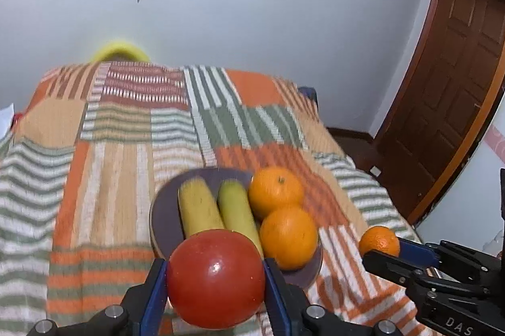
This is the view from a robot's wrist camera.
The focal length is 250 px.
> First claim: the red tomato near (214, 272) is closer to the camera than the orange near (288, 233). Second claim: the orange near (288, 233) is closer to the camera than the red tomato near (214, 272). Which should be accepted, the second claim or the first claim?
the first claim
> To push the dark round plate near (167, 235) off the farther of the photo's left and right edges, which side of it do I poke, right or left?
left
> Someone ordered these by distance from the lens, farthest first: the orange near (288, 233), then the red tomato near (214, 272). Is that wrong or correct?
correct
